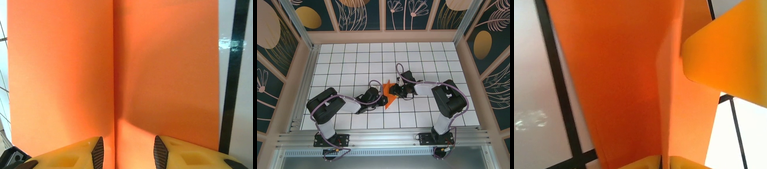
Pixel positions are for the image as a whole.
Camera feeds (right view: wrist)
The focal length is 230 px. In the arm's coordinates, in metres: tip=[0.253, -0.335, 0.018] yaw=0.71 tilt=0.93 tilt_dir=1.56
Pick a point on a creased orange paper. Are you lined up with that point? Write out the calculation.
Creased orange paper: at (616, 40)
Where the gripper would land if lowered straight down: (650, 163)
Error right in the picture ≈ -0.019 m
Error up in the picture ≈ 0.051 m
Picture right, in the arm's axes = (cos(yaw), sin(yaw)) = (cos(0.71), sin(0.71)) = (0.758, 0.652)
Picture up, in the arm's axes = (-sin(yaw), cos(yaw)) = (-0.652, 0.758)
Move = error right × picture right + error up × picture up = -0.019 × (0.758, 0.652) + 0.051 × (-0.652, 0.758) = (-0.048, 0.026) m
Goal = tip + move = (0.253, -0.335) + (-0.048, 0.026) = (0.205, -0.309) m
Length of the move = √((-0.048)² + 0.026²) = 0.055 m
Lined up (within 0.02 m)? 0.055 ≥ 0.02, so no
